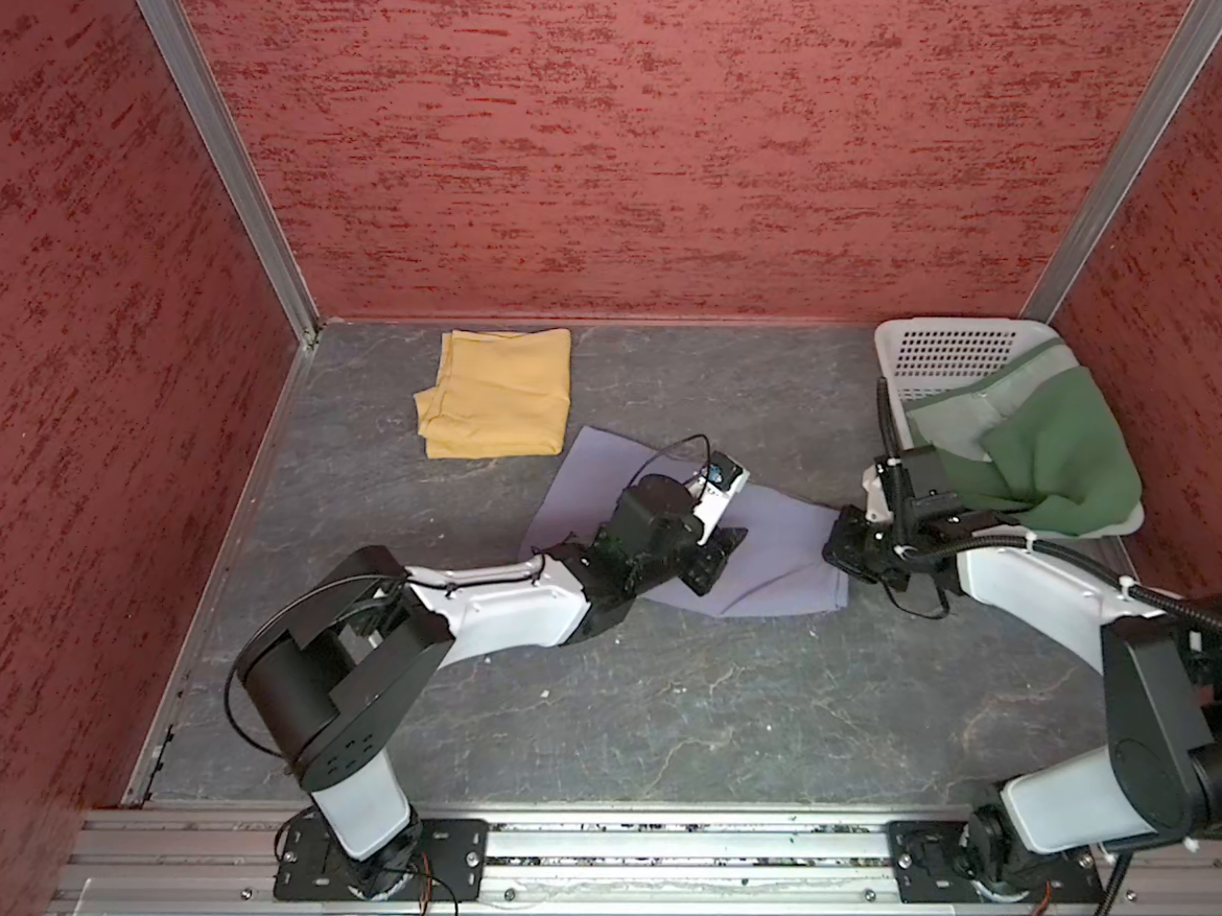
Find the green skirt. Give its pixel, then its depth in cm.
(1038, 431), 100.2 cm
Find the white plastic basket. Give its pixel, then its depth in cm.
(915, 357), 114.4 cm
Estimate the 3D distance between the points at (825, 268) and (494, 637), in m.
0.840
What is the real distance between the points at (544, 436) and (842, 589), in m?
0.451
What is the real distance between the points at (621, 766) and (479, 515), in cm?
37.1
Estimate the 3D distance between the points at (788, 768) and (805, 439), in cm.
46.0
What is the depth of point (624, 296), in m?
1.249
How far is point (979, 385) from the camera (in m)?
1.159
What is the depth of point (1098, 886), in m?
0.741
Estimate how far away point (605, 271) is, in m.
1.201
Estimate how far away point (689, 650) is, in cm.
90.2
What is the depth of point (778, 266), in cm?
118.9
